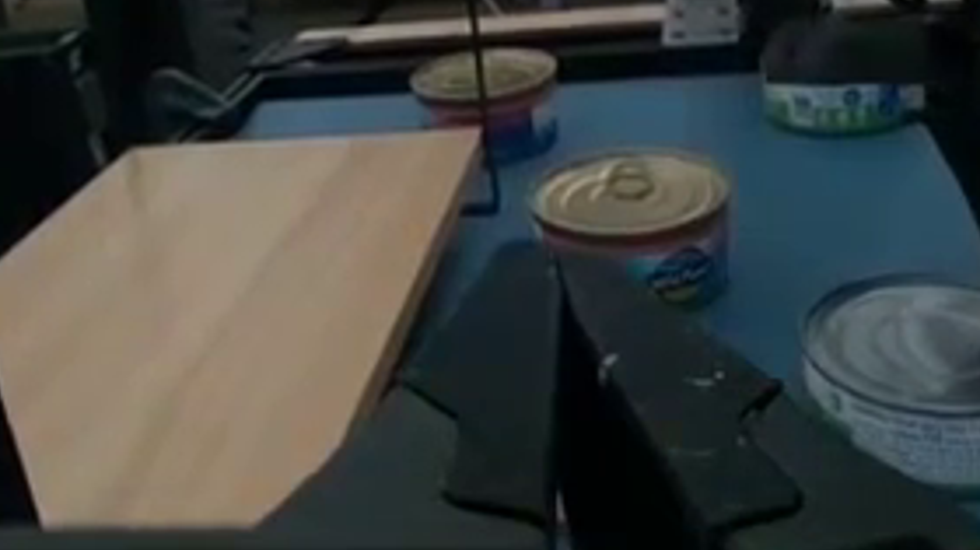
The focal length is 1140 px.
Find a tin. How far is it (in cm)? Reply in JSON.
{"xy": [635, 204], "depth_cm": 46.6}
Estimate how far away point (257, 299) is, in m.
0.42
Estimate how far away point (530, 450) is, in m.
0.07
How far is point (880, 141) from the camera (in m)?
0.59
